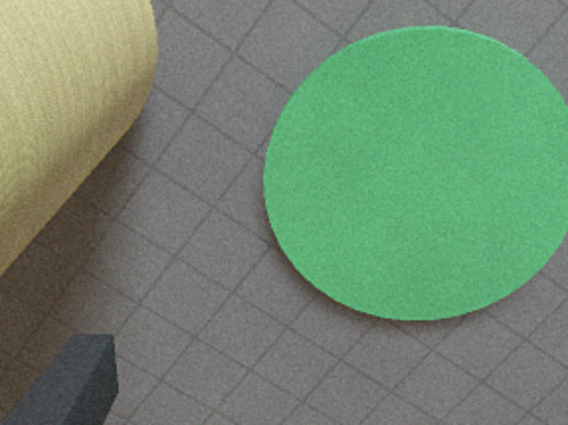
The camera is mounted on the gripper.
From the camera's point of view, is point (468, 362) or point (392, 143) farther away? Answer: point (468, 362)
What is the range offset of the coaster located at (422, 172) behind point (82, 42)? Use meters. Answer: 0.053
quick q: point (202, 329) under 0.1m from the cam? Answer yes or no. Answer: no
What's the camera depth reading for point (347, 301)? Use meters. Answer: 0.197
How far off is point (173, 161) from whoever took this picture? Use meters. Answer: 0.186
